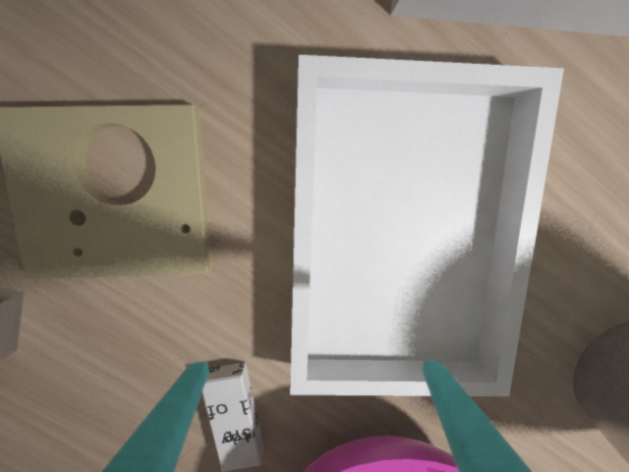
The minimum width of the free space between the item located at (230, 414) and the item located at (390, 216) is 22 mm.
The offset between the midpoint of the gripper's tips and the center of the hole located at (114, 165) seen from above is 100 mm.
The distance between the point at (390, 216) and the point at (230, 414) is 119 mm.
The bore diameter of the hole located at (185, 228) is 4 mm.
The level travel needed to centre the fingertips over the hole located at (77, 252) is 103 mm.
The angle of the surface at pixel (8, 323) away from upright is 0°.
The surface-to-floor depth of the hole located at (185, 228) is 7 mm.
